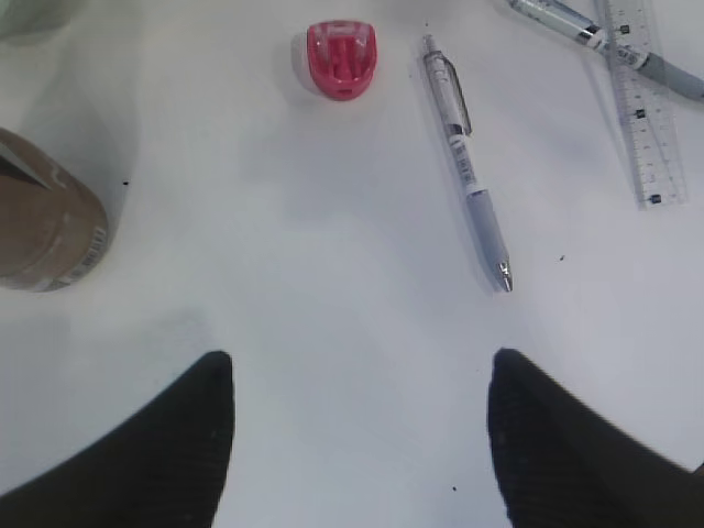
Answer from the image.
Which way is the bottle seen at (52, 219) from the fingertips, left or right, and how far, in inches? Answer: left 4.7 inches
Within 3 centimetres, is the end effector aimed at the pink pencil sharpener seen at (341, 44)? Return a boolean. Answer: false
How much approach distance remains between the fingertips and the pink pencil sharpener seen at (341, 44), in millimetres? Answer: 207 millimetres
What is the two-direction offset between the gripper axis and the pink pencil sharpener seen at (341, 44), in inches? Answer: left 0.4 inches; up 2.7 inches
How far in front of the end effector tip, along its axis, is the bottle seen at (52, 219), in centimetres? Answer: 9.8 centimetres
